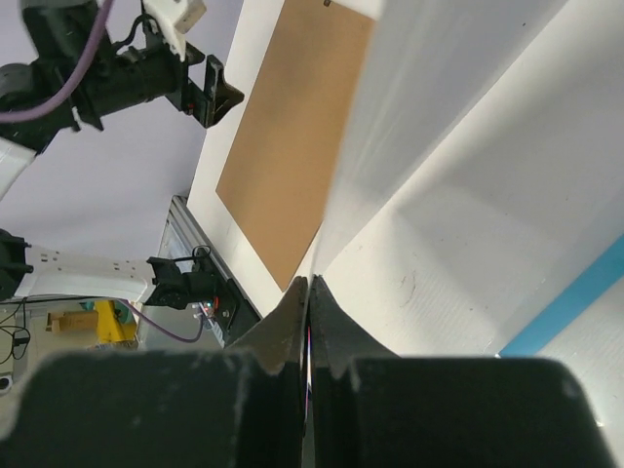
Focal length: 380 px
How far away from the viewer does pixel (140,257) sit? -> 105 cm
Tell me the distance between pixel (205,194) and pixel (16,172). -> 44 cm
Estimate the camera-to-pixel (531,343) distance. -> 33 cm
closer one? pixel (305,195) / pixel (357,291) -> Pixel (357,291)
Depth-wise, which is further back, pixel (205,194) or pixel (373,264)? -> Pixel (205,194)
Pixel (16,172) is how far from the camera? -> 41 cm
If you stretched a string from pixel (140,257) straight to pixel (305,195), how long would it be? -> 68 cm
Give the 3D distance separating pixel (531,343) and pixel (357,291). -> 22 cm
